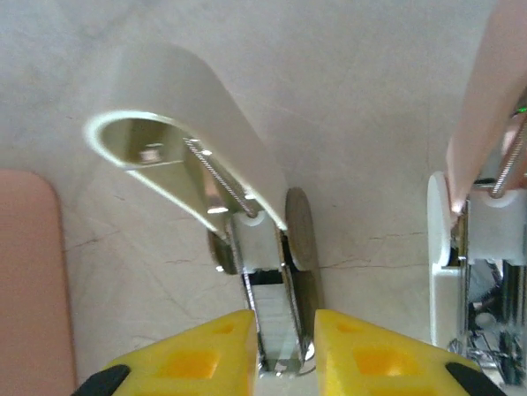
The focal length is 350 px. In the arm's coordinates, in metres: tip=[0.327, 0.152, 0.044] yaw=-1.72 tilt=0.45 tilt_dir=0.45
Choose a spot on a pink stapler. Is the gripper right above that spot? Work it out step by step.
Pink stapler: at (497, 198)
Spot straight below the gripper: (296, 307)
Error right in the image ≈ 0.053 m
Error up in the image ≈ 0.034 m
Image right, in the arm's axes = (cos(yaw), sin(yaw)) = (cos(-1.72), sin(-1.72)) = (-0.149, -0.989)
Image up, in the arm's axes = (-sin(yaw), cos(yaw)) = (0.989, -0.149)
Move = error right × image right + error up × image up = 0.053 × (-0.149, -0.989) + 0.034 × (0.989, -0.149) = (0.026, -0.057) m
Target = tip + move = (0.327, 0.152) + (0.026, -0.057) = (0.353, 0.095) m
Length of the move = √(0.026² + (-0.057)²) = 0.063 m
Lined up (within 0.02 m)? 0.063 ≥ 0.02, so no
